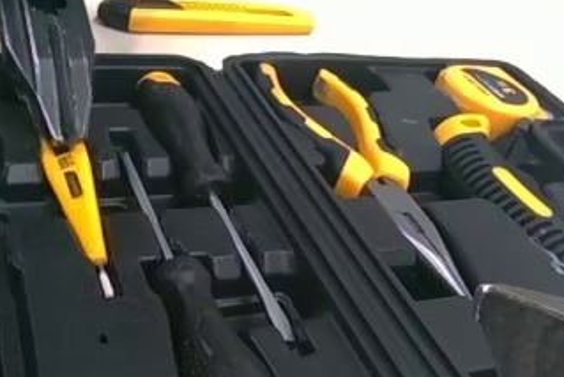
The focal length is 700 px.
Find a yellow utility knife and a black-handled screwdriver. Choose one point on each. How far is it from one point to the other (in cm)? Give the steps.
Yellow utility knife: pixel (137, 15), depth ≈ 40.4 cm
Black-handled screwdriver: pixel (168, 108), depth ≈ 29.3 cm
Gap across the image ≈ 8.0 cm
Depth gap = 40.4 − 29.3 = 11.1 cm
Distance = √(gap across the image² + depth gap²) = √(8.0² + 11.1²) = 13.7 cm
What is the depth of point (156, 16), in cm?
41.0
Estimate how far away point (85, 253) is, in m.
0.227
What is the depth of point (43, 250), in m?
0.224
